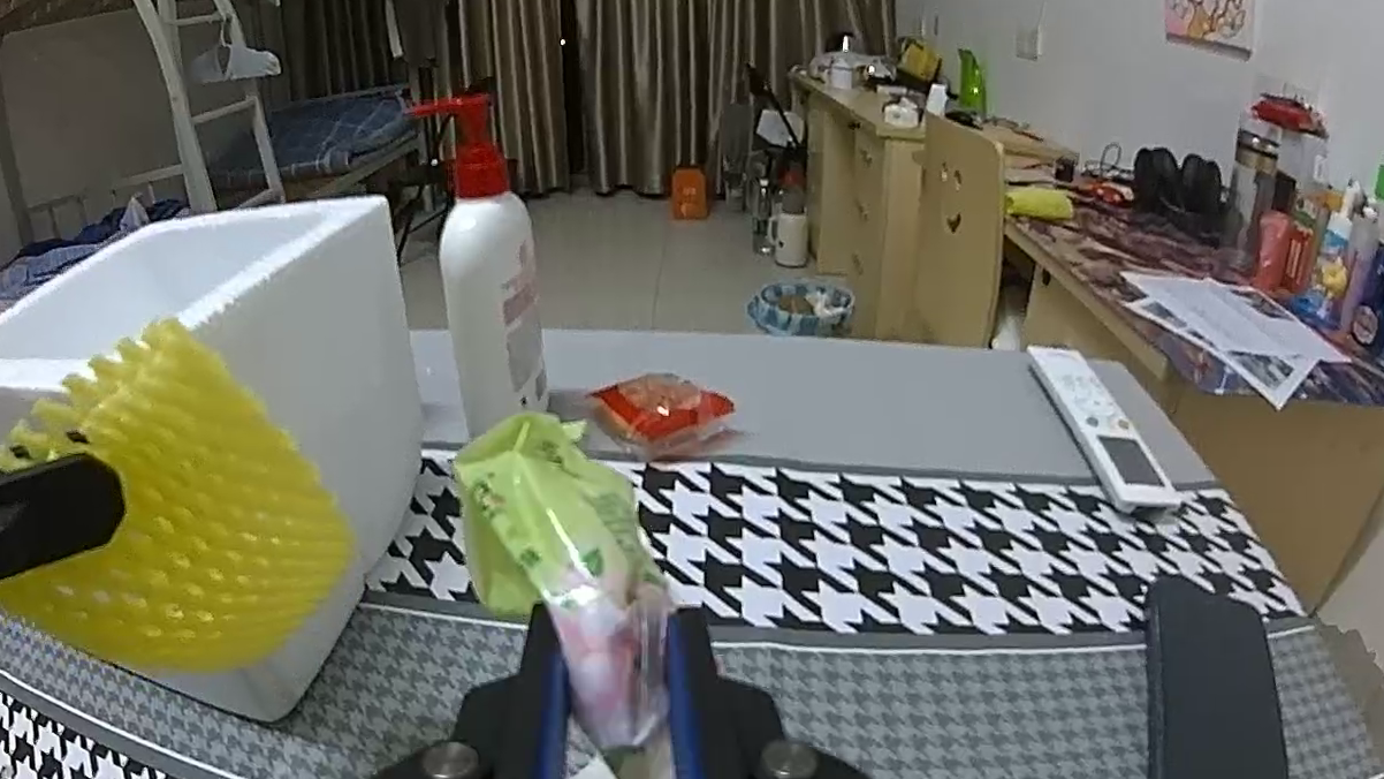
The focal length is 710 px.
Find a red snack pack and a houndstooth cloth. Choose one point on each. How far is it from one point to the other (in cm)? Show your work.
Red snack pack: pixel (662, 409), depth ~ 39.7 cm
Houndstooth cloth: pixel (904, 547), depth ~ 32.7 cm
Offset in the image plane ~ 13.6 cm
Depth offset = 39.7 - 32.7 = 7.0 cm
Straight-line distance = sqrt(offset in the image plane**2 + depth offset**2) = sqrt(13.6**2 + 7.0**2) = 15.3 cm
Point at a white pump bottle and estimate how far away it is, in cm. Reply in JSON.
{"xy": [495, 305], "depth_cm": 35.4}
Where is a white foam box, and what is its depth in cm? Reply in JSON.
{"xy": [340, 352], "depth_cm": 27.6}
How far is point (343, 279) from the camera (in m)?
0.271
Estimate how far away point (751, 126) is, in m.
3.043
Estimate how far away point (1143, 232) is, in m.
0.825
